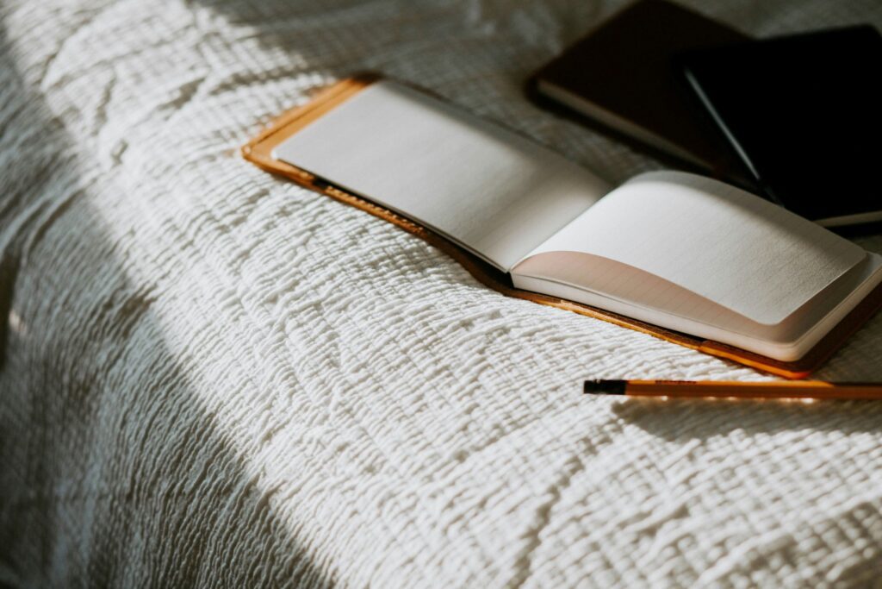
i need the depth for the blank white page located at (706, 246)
23.0 in.
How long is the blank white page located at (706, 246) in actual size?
5.4 in.
